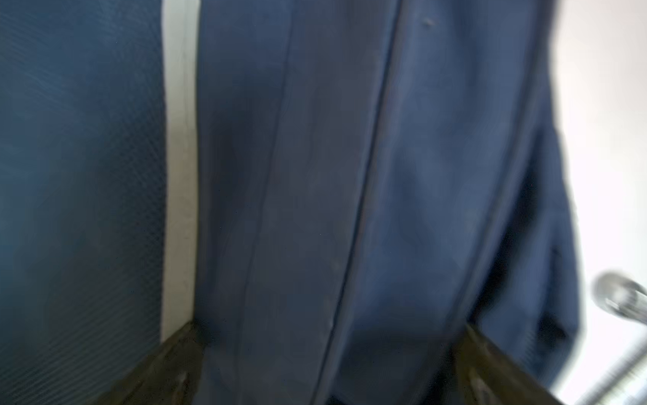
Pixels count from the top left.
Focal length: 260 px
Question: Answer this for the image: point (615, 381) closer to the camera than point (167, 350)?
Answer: no

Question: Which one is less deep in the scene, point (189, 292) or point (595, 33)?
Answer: point (189, 292)

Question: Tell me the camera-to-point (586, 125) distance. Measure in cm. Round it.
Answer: 16 centimetres

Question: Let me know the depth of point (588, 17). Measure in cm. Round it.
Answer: 16 centimetres

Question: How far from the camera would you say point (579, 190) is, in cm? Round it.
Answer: 16 centimetres

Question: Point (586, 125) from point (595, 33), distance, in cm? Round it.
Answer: 6 centimetres

